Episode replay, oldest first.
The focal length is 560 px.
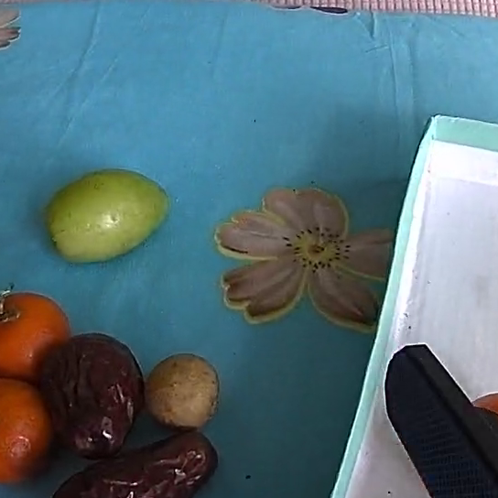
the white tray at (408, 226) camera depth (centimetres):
18.2
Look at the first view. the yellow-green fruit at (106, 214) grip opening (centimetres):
5.1
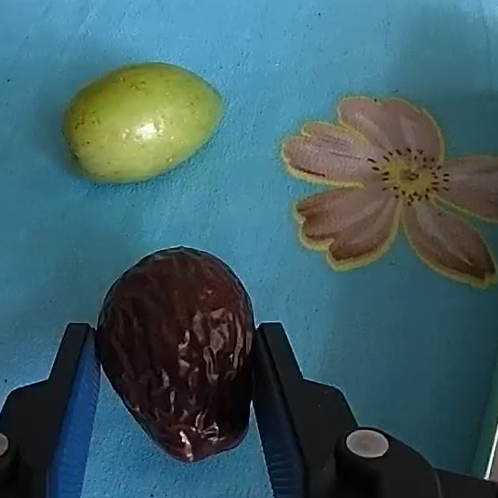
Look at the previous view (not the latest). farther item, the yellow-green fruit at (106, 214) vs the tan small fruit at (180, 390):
yellow-green fruit
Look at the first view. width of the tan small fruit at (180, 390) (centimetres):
2.3
